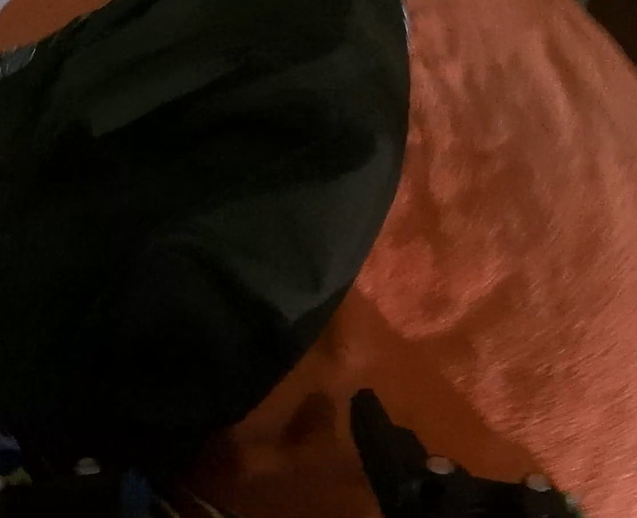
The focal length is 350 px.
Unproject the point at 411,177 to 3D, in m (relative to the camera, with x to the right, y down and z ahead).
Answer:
(0.067, -0.058, 0.237)

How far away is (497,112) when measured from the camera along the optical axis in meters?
0.26

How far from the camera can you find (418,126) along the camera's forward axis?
0.25 meters

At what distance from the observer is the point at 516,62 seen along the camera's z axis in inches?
11.15

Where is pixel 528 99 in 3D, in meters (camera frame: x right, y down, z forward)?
(0.203, -0.153, 0.261)

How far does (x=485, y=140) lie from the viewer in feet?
0.81

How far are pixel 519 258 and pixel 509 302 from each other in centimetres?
3.2

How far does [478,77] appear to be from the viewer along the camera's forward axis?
0.27 meters

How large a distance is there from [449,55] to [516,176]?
0.15m

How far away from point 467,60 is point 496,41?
74mm

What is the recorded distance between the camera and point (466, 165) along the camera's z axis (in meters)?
0.24

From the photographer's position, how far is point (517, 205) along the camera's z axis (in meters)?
0.22

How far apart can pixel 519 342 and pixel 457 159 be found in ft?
0.45

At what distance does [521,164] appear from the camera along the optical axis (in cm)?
23.6

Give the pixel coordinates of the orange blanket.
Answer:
[550,238]
